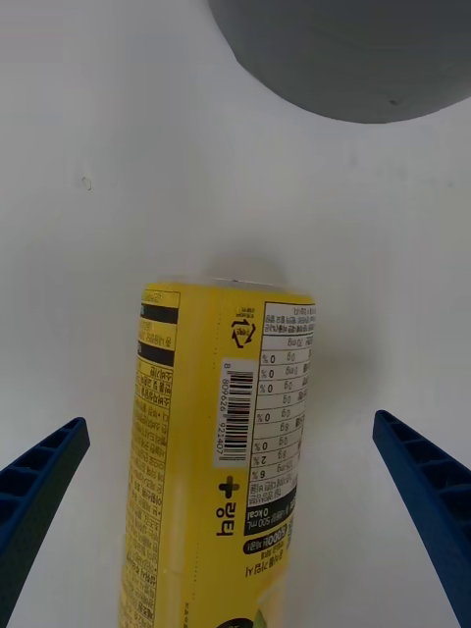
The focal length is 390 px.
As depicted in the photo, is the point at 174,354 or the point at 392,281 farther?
the point at 392,281

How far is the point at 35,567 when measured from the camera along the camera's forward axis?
182 mm

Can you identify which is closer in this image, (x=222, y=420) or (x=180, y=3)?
(x=222, y=420)

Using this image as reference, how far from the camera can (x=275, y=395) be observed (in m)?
0.12

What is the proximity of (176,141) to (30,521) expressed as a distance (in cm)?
15.6

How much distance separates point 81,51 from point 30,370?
15.0 cm

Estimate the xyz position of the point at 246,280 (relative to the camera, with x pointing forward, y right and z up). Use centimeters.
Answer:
(17.5, 0.6, 1.6)

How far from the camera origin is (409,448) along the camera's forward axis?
0.11 m

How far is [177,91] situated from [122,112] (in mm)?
27

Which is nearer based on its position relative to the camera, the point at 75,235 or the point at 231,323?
the point at 231,323

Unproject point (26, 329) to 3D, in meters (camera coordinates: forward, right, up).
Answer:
(0.179, -0.097, -0.006)

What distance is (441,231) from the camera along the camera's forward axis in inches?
6.81

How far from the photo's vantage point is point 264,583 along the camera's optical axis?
0.406ft

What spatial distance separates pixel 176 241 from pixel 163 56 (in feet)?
0.28

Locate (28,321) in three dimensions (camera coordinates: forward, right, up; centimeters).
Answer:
(17.9, -9.6, -0.2)

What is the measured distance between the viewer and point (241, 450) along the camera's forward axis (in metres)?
0.12

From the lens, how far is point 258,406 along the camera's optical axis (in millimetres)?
117

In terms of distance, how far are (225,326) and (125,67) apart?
5.57 inches

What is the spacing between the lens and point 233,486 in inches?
4.59

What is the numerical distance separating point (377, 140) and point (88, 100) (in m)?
0.13

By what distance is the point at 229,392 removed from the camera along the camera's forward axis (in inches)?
4.51
